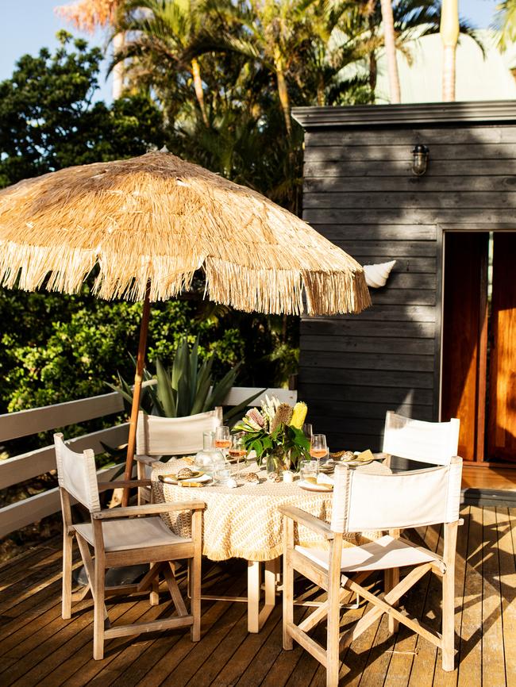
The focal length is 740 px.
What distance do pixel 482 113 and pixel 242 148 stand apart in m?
6.18

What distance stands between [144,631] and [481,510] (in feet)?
11.8

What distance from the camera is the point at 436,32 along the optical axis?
16.2m

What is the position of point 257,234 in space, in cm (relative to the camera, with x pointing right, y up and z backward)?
(0, 54, -365)

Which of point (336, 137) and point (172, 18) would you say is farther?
point (172, 18)

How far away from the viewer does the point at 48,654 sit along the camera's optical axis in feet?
10.9

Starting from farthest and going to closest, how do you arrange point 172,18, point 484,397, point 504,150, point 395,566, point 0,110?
point 172,18 > point 0,110 > point 484,397 > point 504,150 > point 395,566

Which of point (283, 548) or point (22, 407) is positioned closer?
point (283, 548)

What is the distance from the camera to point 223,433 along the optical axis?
12.7ft

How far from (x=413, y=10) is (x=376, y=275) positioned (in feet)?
39.2

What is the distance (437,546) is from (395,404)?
151 centimetres

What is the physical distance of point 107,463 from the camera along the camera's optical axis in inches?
319

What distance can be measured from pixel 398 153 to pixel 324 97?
352 inches

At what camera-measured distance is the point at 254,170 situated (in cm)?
1194

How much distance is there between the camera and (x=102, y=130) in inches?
457

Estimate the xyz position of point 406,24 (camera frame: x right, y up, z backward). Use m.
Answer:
(3.25, 6.95, -16.05)

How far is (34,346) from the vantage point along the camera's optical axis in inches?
388

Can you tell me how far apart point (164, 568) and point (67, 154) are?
901 centimetres

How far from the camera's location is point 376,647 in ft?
11.4

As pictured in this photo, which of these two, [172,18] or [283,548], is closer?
[283,548]

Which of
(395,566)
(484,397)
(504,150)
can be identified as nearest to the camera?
(395,566)

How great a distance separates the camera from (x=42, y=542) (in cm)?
507

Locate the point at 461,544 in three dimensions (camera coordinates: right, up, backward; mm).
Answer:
(1407, -1391, -5086)
